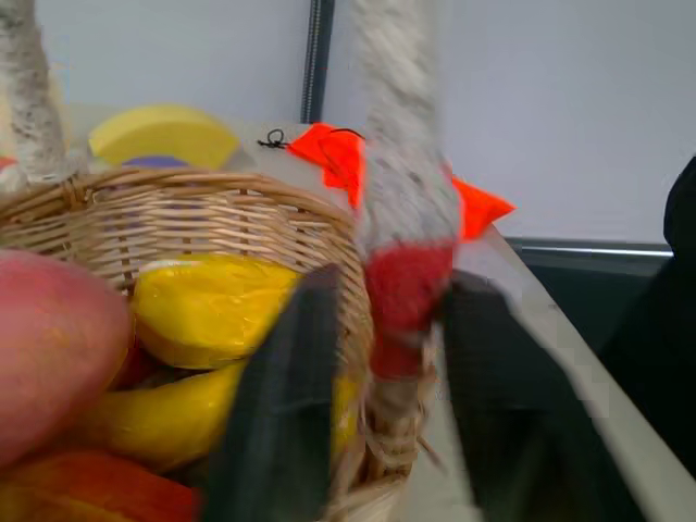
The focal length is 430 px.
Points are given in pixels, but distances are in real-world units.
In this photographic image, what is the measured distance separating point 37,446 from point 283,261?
14.1 cm

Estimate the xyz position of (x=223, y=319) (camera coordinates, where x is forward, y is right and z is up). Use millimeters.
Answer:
(203, -56, -28)

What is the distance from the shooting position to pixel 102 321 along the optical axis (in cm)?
15.3

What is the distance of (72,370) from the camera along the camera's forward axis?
134 millimetres

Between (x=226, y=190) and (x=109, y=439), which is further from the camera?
(x=226, y=190)

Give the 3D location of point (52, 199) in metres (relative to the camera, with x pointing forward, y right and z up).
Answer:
(0.211, -0.144, 0.030)

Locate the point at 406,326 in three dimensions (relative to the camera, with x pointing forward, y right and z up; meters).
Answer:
(0.086, 0.013, -0.013)

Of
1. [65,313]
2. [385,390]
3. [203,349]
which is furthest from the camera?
[203,349]

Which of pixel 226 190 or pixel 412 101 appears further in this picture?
pixel 226 190

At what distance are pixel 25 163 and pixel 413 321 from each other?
0.688ft

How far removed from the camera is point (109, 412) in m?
0.167

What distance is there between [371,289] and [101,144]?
426mm

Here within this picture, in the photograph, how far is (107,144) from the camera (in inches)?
16.24

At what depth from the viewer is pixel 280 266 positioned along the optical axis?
239 millimetres

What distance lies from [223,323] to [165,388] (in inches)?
1.48

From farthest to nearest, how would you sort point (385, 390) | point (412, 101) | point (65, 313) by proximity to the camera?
1. point (65, 313)
2. point (385, 390)
3. point (412, 101)

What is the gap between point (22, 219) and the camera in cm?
20.2

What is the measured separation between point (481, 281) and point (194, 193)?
197mm

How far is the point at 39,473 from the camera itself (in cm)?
13.8

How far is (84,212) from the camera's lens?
0.225m

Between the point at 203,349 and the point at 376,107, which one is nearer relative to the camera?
the point at 376,107

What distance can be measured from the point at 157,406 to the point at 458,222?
15.1 centimetres

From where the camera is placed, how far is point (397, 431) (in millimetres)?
106
